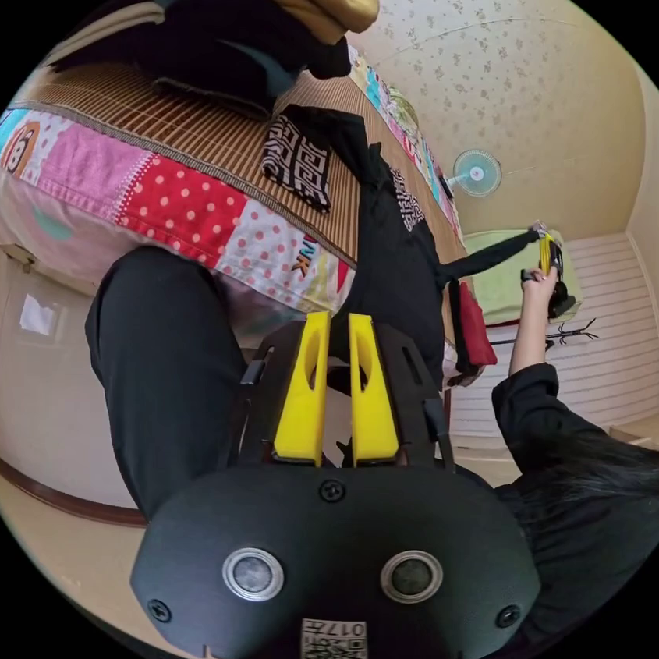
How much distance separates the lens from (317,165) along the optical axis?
26.9 centimetres

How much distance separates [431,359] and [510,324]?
7.124ft

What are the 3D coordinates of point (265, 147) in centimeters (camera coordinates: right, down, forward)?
(-8.2, -22.0, 20.5)

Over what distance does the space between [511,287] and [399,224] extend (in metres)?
1.972

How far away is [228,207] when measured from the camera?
18.3cm

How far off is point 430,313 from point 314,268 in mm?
399

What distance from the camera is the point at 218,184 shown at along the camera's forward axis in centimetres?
17.1

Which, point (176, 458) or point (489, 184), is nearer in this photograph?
point (176, 458)

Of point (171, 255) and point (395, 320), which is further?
point (395, 320)

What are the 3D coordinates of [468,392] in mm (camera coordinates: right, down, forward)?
(1598, 754, 2189)

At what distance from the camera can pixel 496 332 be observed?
2.017m

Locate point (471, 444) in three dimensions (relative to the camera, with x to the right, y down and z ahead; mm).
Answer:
(1610, 1349, 2023)

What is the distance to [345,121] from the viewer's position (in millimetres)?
304

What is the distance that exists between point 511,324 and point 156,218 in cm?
277.5

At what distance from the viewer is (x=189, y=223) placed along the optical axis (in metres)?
0.166

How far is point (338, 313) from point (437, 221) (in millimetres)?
845

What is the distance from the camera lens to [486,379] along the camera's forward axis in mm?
2074

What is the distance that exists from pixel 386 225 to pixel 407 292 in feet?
0.492

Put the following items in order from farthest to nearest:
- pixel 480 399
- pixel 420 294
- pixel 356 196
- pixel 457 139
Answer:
pixel 480 399 → pixel 457 139 → pixel 420 294 → pixel 356 196

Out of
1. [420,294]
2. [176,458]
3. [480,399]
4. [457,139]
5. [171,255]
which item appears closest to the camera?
[176,458]

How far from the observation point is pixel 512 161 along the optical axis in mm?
1020

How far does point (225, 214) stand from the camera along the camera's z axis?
0.602ft

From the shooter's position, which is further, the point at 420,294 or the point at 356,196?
the point at 420,294
